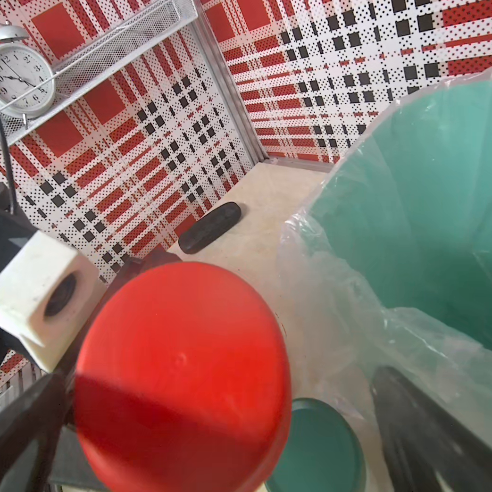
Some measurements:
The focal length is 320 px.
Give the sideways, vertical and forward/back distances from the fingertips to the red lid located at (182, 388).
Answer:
left: 0.009 m; up: 0.013 m; back: 0.006 m
